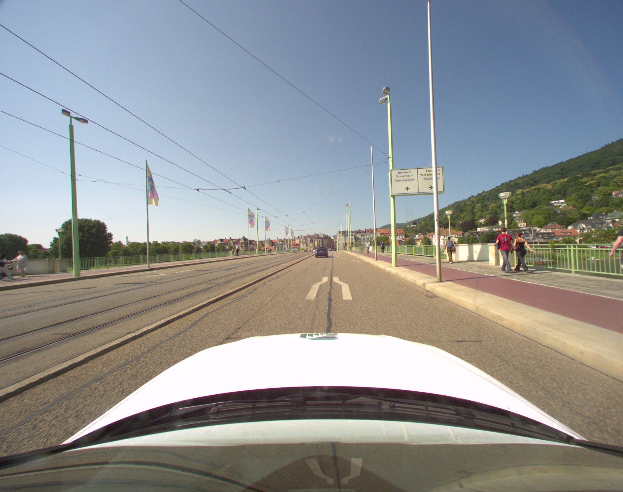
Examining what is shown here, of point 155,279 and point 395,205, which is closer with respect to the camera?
point 155,279

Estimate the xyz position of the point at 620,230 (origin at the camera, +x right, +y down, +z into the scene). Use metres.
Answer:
(7.40, -0.35, 5.66)

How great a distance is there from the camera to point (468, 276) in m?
8.90

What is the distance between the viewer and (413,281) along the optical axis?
9.11m

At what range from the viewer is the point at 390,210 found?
14252 mm

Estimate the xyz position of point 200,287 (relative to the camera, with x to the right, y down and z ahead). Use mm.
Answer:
(-4386, 1603, 8892)

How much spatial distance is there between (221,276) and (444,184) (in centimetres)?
1351

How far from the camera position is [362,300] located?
647 centimetres

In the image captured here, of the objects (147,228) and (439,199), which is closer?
(439,199)

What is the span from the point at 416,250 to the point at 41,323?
24.6 meters

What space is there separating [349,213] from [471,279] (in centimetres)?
4529

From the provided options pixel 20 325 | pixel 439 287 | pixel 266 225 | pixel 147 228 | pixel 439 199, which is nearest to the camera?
pixel 20 325

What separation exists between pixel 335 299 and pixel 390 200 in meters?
9.58

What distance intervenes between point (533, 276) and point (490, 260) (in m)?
4.38

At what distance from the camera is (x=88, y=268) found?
20.7 meters

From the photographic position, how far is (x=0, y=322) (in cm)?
500

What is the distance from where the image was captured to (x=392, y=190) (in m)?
13.8

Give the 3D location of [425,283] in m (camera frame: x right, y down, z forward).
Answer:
(3.77, 1.32, 8.03)

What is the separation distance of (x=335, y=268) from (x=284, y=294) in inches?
342

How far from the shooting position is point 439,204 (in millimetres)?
8266

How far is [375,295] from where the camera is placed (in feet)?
23.4

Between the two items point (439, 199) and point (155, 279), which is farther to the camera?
point (155, 279)

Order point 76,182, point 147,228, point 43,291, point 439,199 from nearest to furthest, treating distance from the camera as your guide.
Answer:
1. point 439,199
2. point 43,291
3. point 76,182
4. point 147,228
